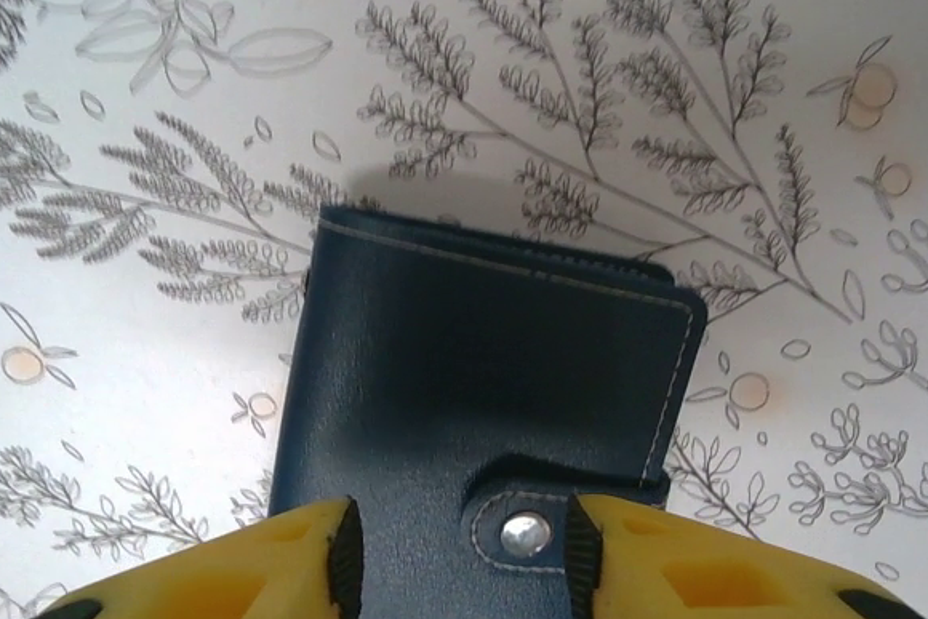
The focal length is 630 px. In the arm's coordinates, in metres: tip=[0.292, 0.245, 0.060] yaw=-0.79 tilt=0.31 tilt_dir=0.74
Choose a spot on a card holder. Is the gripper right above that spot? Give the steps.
Card holder: at (485, 368)
Where the gripper would land: (461, 461)
Error right in the picture ≈ 0.005 m
Error up in the picture ≈ 0.018 m
Picture right, in the arm's axes = (cos(yaw), sin(yaw)) = (cos(-0.79), sin(-0.79)) = (0.704, -0.710)
Picture up, in the arm's axes = (-sin(yaw), cos(yaw)) = (0.710, 0.704)
Move = error right × picture right + error up × picture up = 0.005 × (0.704, -0.710) + 0.018 × (0.710, 0.704) = (0.016, 0.009) m
Target = tip + move = (0.292, 0.245) + (0.016, 0.009) = (0.308, 0.254) m
Length of the move = √(0.016² + 0.009²) = 0.018 m
Lined up (within 0.02 m)? 0.018 < 0.02, so yes
